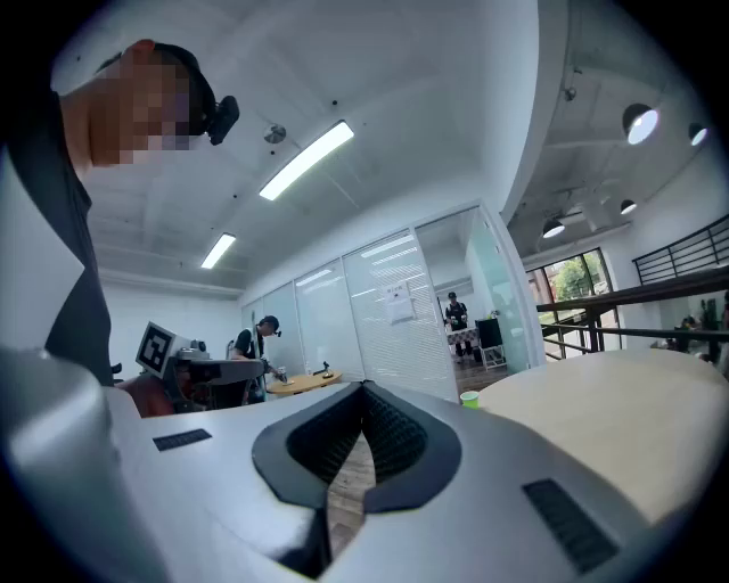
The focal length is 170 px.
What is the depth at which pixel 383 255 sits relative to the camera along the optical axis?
7.409ft

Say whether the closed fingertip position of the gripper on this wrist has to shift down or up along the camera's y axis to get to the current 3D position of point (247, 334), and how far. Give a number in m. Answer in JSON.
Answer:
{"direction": "down", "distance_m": 0.323}

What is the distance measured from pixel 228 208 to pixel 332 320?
273.5 centimetres

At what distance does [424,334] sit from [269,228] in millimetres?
3428

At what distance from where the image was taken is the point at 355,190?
259.1 centimetres

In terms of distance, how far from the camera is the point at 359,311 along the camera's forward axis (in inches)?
92.23

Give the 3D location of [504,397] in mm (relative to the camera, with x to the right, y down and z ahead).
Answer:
(592, 434, 549)

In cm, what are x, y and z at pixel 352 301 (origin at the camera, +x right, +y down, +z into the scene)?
(-16.8, 7.7, 240.3)

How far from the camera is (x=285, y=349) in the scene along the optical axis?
9.635 ft

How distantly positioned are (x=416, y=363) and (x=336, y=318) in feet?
4.144

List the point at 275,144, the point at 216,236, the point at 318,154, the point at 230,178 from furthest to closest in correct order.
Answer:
the point at 216,236 → the point at 230,178 → the point at 275,144 → the point at 318,154

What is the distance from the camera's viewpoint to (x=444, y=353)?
1.813 metres

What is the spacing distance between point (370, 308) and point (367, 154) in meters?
2.250

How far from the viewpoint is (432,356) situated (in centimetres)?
187.2

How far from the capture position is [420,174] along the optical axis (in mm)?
2113

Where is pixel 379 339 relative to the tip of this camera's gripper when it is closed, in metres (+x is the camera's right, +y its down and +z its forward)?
(0.204, 0.516, 2.066)

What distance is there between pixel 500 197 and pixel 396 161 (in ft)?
5.415

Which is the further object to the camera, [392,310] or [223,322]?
[223,322]

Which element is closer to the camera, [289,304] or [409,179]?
[409,179]

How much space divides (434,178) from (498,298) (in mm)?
1907

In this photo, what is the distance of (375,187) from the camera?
243.0 centimetres

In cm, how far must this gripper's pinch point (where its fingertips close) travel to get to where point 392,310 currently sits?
206.3

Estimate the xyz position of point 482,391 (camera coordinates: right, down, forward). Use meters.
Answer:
(0.574, 0.465, 0.682)

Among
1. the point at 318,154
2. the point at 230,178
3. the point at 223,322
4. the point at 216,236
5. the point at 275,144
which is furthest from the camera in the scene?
the point at 223,322

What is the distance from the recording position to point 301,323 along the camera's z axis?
280.2cm

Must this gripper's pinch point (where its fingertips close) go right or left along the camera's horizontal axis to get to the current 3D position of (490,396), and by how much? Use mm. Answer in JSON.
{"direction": "right", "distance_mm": 567}

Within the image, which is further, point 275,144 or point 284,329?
point 284,329
